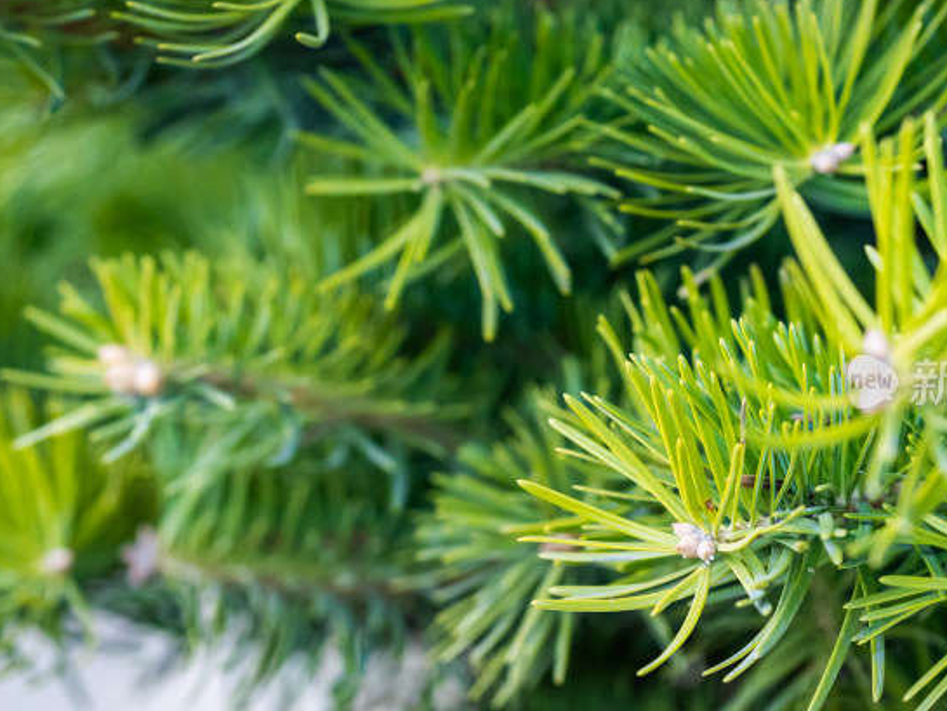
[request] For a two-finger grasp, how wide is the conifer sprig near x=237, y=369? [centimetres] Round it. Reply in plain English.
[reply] The width across the conifer sprig near x=237, y=369 works out to 5cm.
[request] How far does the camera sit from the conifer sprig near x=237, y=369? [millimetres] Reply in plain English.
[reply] The conifer sprig near x=237, y=369 lies at roughly 318mm from the camera.
